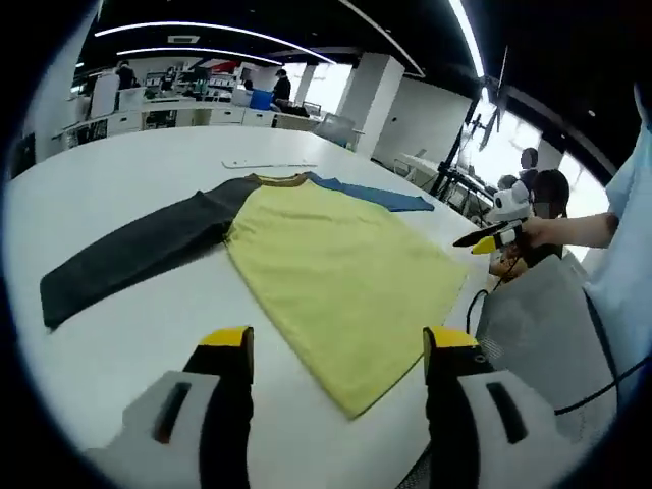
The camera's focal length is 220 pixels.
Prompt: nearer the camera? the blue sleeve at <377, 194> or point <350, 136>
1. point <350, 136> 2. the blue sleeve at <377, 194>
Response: 2

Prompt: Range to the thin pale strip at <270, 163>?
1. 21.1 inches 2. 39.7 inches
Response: 1

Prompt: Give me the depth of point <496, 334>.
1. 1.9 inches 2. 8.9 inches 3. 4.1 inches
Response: 2

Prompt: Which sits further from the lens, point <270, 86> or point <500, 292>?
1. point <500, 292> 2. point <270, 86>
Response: 2

